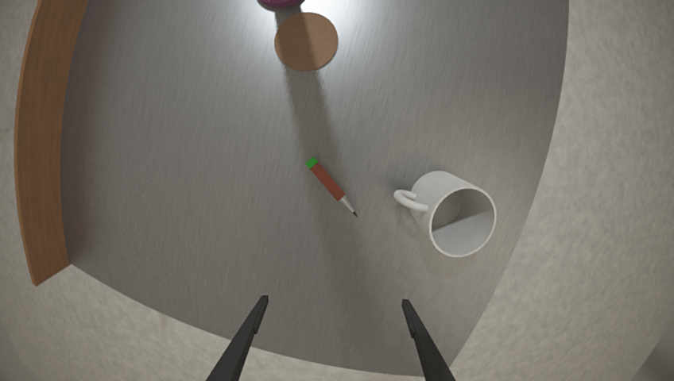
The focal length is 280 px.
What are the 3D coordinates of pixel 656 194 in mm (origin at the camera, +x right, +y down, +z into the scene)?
(2291, 31, 1087)

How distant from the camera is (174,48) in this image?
0.37 metres

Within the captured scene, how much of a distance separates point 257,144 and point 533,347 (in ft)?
6.63

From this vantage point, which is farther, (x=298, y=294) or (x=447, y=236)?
(x=298, y=294)

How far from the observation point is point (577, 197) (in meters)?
1.11

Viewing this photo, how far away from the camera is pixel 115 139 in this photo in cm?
40.8

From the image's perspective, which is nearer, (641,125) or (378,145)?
(378,145)

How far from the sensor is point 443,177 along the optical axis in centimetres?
36.3

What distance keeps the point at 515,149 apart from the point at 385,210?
242 mm

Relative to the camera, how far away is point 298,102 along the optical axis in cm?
39.3

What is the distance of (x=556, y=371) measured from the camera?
56.01 inches

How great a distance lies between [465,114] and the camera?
1.277 feet

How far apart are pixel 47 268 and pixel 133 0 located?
63.0cm

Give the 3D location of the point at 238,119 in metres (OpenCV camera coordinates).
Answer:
(-0.149, -0.107, 0.399)

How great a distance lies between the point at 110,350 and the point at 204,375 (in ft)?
3.01

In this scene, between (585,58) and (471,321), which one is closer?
(471,321)

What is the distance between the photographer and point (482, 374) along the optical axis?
1.39 meters
